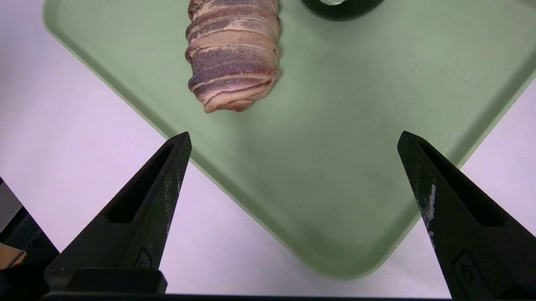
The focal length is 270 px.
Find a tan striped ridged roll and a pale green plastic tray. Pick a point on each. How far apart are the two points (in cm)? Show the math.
Tan striped ridged roll: at (233, 28), depth ≈ 17.9 cm
Pale green plastic tray: at (421, 68), depth ≈ 19.0 cm
Difference in the image plane ≈ 13.3 cm
Depth difference = 19.0 - 17.9 = 1.1 cm
Distance = √(difference in the image plane² + depth difference²) = √(13.3² + 1.1²) = 13.3 cm
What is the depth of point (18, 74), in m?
0.281
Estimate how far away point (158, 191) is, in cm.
8.2
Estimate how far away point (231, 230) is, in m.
0.205
